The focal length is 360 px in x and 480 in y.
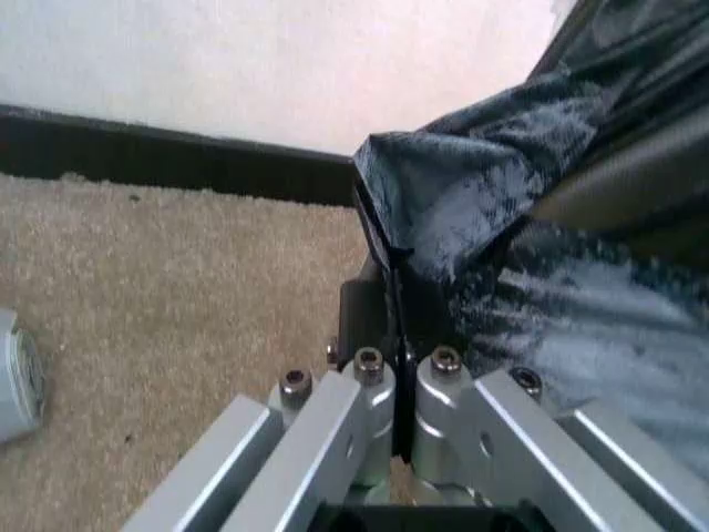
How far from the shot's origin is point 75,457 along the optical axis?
227 mm

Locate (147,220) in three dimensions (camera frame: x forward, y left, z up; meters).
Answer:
(0.340, 0.195, 0.036)

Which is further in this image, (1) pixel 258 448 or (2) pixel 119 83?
(2) pixel 119 83

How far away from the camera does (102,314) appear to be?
280 mm

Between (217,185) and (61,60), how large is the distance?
0.145m

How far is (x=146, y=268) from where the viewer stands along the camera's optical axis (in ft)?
1.026

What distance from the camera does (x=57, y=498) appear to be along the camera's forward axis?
0.214m

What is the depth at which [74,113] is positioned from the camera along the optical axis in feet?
1.049

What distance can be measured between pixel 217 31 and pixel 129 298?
7.33 inches

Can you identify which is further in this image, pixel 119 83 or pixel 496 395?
pixel 119 83

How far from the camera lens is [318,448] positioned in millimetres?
68

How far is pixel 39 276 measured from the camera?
282 mm

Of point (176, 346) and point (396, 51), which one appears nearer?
point (176, 346)

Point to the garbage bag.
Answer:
(520,211)

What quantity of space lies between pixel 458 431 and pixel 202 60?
0.331m

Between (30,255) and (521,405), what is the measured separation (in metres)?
0.367

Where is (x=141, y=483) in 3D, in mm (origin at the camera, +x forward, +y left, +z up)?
(230, 136, -103)

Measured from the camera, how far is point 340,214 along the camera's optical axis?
42.6cm
